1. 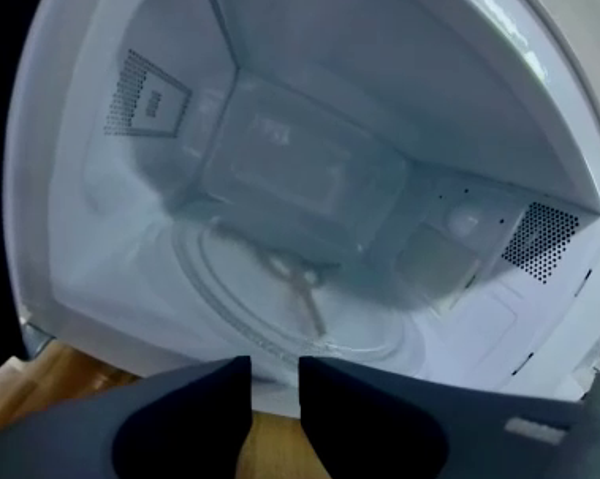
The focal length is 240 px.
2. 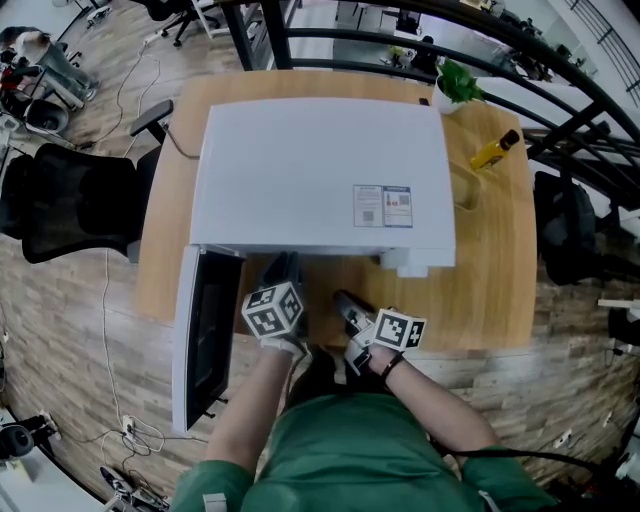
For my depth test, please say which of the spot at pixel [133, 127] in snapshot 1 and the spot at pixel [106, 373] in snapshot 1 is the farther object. spot at pixel [133, 127] in snapshot 1
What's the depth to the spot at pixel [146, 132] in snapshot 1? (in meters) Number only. 0.16
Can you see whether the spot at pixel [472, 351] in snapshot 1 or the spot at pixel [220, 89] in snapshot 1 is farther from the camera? spot at pixel [220, 89] in snapshot 1
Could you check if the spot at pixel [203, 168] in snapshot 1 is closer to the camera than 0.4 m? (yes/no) Yes
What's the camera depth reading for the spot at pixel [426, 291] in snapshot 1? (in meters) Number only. 0.23
